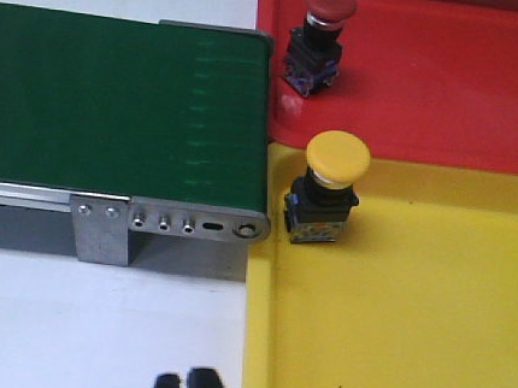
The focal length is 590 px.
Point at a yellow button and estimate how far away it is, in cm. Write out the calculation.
Location: (337, 156)
Edges: (316, 135), (359, 178)
Apparent span = sqrt((359 - 316)^2 + (178 - 135)^2) = 61 px
Actual span: about 3.6 cm
Depth = focal length * actual span / apparent span = 590 * 3.6 / 61 = 34.8 cm
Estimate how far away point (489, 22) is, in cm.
54.5
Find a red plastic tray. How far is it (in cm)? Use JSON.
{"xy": [447, 83], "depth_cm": 49.7}
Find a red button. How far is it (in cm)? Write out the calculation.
Location: (329, 1)
Edges: (306, 3), (355, 3)
Apparent span = 355 - 306 = 49 px
Actual span: about 3.5 cm
Depth = focal length * actual span / apparent span = 590 * 3.5 / 49 = 42.1 cm
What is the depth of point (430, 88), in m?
0.492
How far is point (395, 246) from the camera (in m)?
0.406
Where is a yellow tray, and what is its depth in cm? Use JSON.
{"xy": [407, 381], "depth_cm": 35.4}
